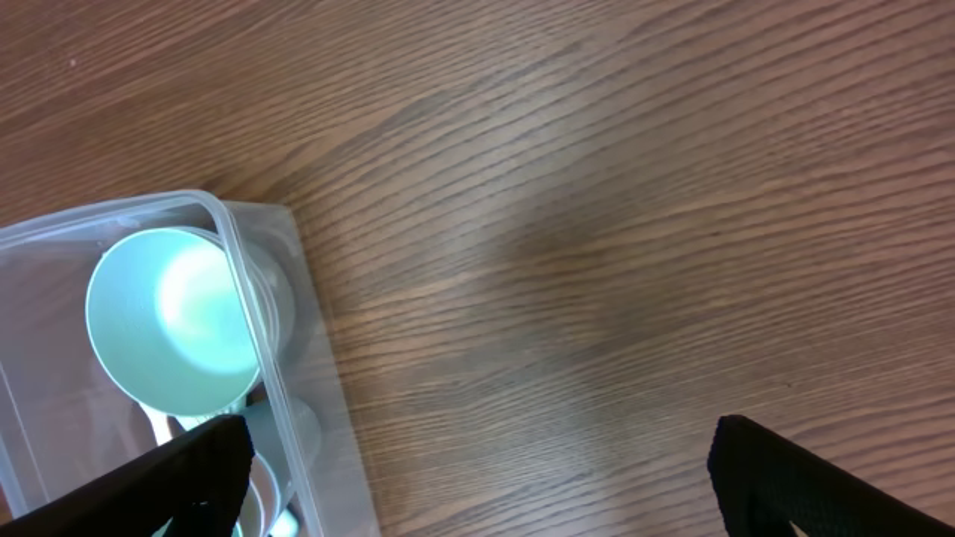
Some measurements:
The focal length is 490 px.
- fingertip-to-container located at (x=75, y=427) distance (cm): 38.2
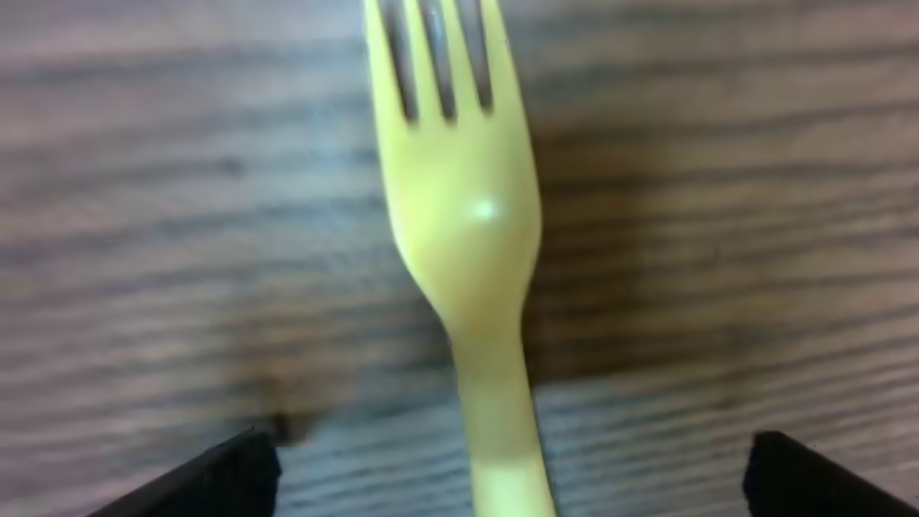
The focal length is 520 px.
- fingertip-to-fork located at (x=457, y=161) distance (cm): 5.5
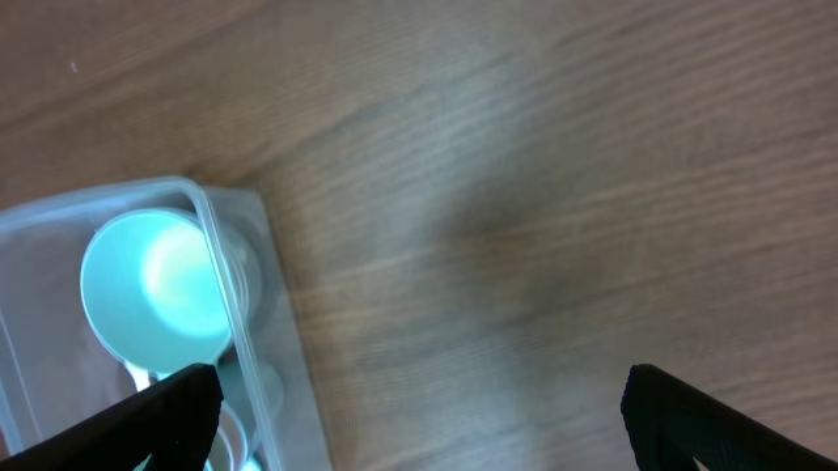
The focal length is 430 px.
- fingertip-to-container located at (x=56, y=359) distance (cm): 40.8
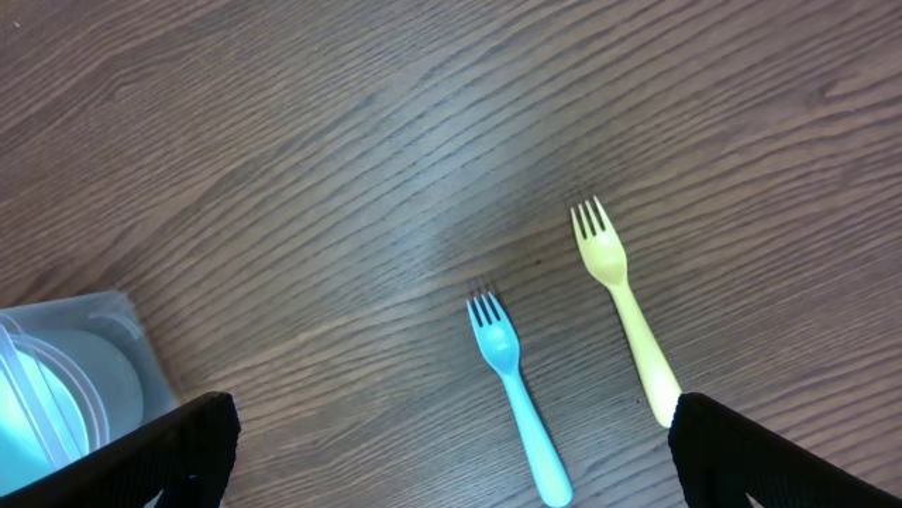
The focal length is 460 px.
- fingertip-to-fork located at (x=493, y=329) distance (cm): 20.3
